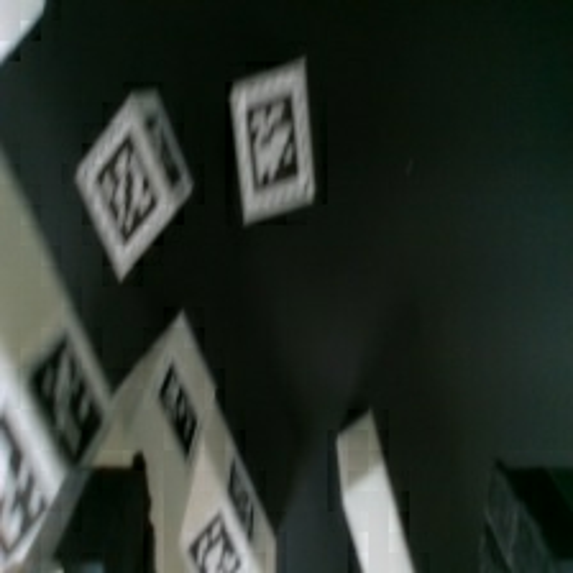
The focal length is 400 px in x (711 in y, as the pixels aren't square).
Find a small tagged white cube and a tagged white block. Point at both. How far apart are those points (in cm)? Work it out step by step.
Small tagged white cube: at (272, 126), depth ≈ 16.8 cm
Tagged white block: at (374, 525), depth ≈ 19.6 cm
Gap in the image plane ≈ 11.4 cm
Depth gap = 19.6 - 16.8 = 2.8 cm
Distance = √(gap in the image plane² + depth gap²) = √(11.4² + 2.8²) = 11.7 cm
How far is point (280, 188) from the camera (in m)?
0.172
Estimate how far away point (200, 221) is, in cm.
20.5
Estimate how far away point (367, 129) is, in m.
0.197
